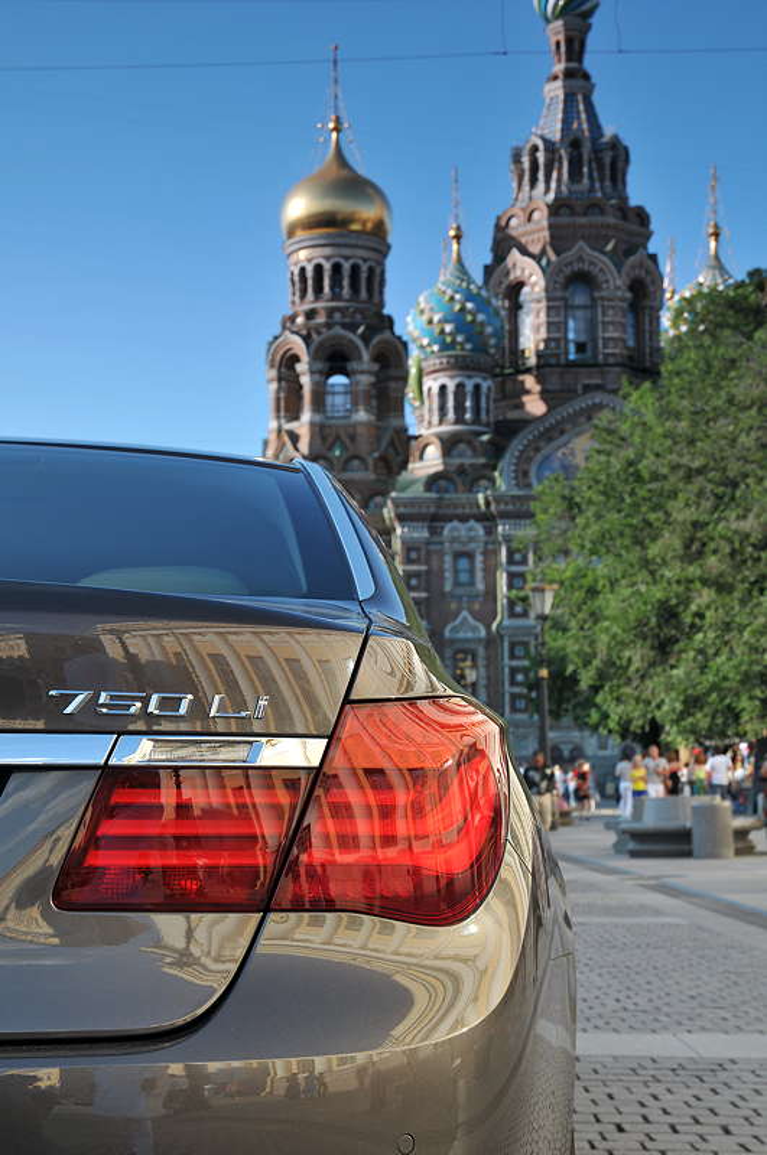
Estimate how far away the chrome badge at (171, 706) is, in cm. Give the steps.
Endpoints: (54, 702), (268, 708)
Physical span ~ 20.0 cm
Span in pixels = sqrt((268 - 54)**2 + (708 - 702)**2) = 214 px
Focal length ~ 1920 px
Distance = focal length * physical span / span in pixels = 1920 * 20.0 / 214 = 179.4 cm
